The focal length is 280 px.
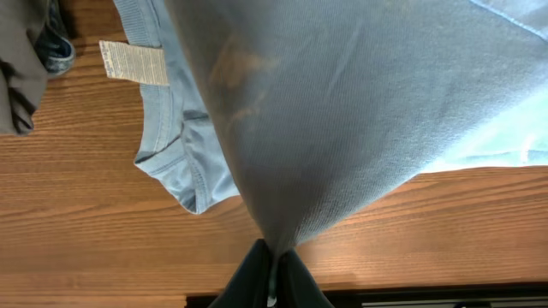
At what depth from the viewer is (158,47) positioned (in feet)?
0.620

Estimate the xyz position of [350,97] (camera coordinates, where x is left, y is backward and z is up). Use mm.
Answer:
(-56, -205, 42)

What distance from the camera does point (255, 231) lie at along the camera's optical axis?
315mm

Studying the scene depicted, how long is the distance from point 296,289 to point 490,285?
462 millimetres

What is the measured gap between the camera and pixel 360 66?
0.193 m

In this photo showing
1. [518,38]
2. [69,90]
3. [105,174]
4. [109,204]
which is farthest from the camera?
[109,204]

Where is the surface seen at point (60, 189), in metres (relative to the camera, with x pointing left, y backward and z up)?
(0.217, -0.279, -0.035)

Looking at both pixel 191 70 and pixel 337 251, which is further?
pixel 337 251

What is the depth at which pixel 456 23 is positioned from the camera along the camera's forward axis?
0.582ft

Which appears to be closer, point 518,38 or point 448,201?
point 518,38

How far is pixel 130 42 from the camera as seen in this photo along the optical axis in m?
0.187

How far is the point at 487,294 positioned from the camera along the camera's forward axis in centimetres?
37.7

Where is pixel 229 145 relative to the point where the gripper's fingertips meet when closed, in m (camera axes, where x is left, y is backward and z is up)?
(0.035, -0.128, 0.041)

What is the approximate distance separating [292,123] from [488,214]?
9.60 inches

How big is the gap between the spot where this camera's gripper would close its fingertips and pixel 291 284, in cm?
3.2

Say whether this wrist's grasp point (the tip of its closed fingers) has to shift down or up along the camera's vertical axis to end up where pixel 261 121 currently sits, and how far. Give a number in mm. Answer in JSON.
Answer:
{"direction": "up", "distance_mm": 59}

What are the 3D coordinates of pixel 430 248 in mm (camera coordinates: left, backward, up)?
(-187, -332, -113)

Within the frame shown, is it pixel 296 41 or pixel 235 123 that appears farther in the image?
pixel 235 123

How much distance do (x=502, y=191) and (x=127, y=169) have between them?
0.364m

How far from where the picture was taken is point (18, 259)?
1.185ft

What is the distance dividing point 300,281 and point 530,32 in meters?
0.226

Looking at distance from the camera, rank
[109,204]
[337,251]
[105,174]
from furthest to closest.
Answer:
1. [337,251]
2. [109,204]
3. [105,174]

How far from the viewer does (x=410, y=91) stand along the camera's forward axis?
202 millimetres

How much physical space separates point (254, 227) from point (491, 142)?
238 millimetres

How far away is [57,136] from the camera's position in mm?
238

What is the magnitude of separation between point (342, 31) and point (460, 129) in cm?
12.3

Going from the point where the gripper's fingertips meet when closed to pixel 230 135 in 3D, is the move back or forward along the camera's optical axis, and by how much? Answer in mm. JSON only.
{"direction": "forward", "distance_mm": 125}
